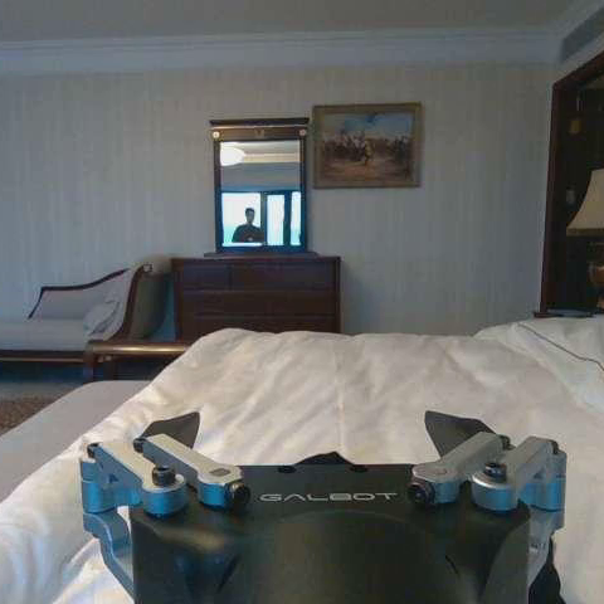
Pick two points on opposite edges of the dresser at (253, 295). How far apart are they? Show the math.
Real span ≈ 112.5 cm
Edge pixels: (175, 300), (339, 290)
Span in the image = √((339 − 175)² + (300 − 290)²) = 164 px
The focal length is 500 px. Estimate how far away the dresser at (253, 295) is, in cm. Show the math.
Depth = focal length × real span ÷ span in the image = 500 × 112.5 ÷ 164 = 343.0 cm
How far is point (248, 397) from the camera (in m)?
1.12
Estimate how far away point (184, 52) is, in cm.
365.3
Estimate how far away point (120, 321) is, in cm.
321.2
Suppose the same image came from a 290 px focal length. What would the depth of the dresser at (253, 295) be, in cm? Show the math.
Depth = focal length × real span ÷ span in the image = 290 × 112.5 ÷ 164 = 198.9 cm
